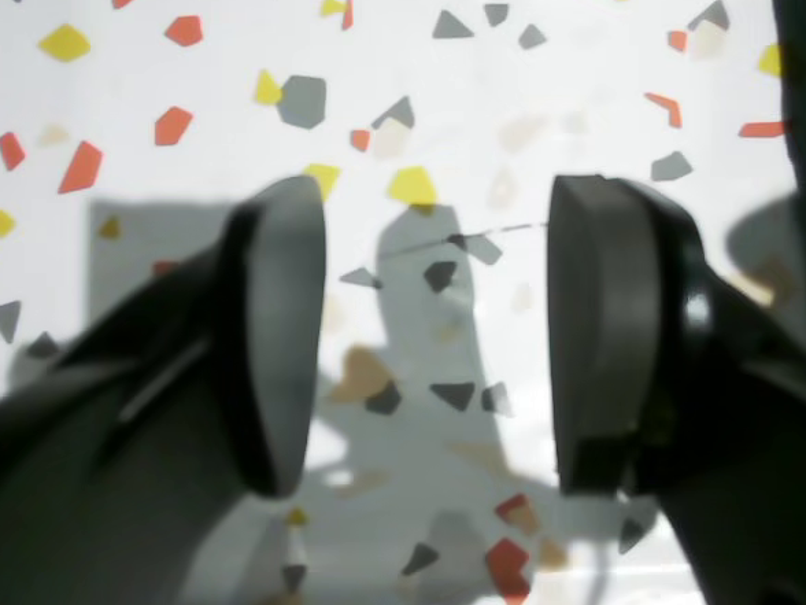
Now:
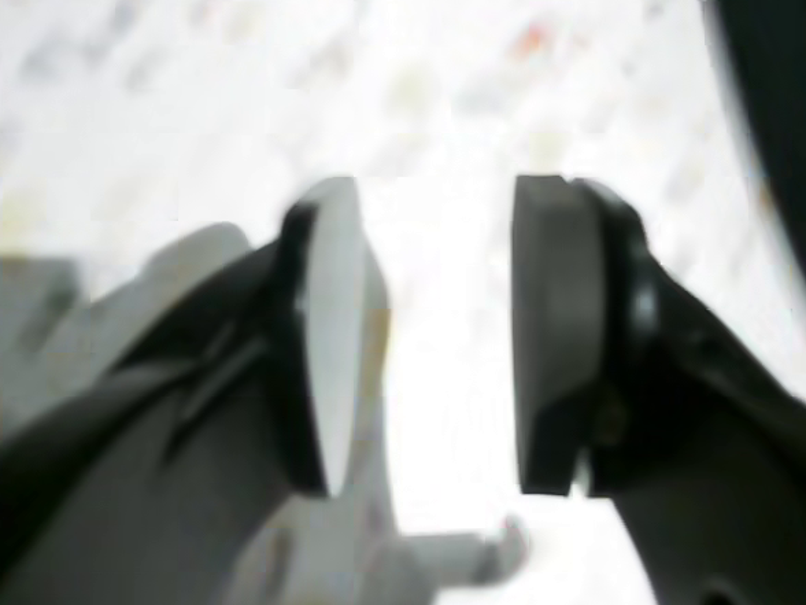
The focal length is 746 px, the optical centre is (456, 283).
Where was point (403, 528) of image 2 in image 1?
hidden
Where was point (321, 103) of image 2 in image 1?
[688, 74]
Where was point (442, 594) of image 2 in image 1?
hidden
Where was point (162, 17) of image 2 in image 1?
out of view
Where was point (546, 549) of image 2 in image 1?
out of view
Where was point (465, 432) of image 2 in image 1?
out of view
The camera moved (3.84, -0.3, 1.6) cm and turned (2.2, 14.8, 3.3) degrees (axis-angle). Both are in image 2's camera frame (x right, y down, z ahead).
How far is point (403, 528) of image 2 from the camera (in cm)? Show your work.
Same point in image 1: hidden, so can't triangulate
Depth ≈ 16.6 cm
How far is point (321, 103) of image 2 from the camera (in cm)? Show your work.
Same point in image 1: (688, 74)
Lens distortion: small
Corrected for the turn = (688, 74) rotated by (-2.2, -14.8, -3.3) degrees = (476, 106)
Disparity in x = 476 - 321 = 155 px
Pixels from centre = 476 - 456 = 20 px
Depth = (focal length × move right - pixels from centre × move ahead) / disparity = (746 × 3.84 - 20 × 1.6) / 155 = (2864.64 - 32) / 155 = 2832.64 / 155 = 18.3 cm
